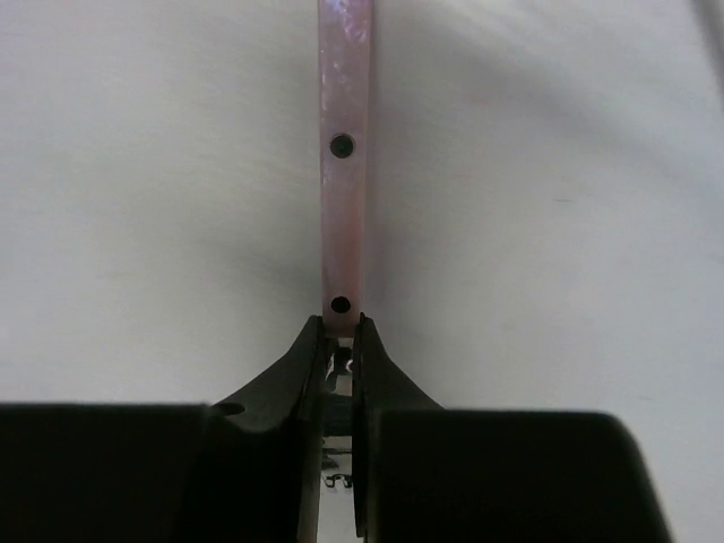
Q: Which is further into the scene, the spot at pixel (375, 277) or the pinkish utensil handle at pixel (343, 169)?
A: the spot at pixel (375, 277)
Q: Which is further into the scene, the spot at pixel (580, 386) or the spot at pixel (23, 46)?
A: the spot at pixel (580, 386)
Q: Estimate how far from the lens the spot at pixel (154, 88) is. Use cm.
A: 12.1cm
